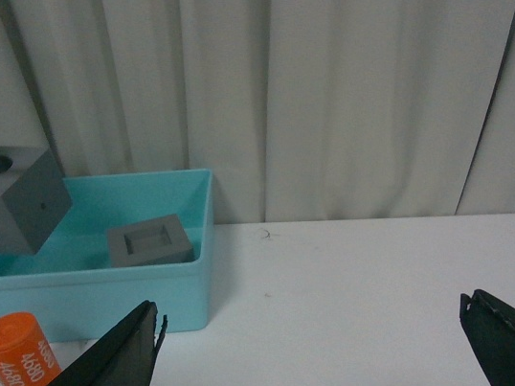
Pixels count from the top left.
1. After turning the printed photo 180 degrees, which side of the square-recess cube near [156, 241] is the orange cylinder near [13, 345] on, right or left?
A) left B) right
B) right
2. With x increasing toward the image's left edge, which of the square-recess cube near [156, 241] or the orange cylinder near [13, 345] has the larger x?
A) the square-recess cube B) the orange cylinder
B) the orange cylinder
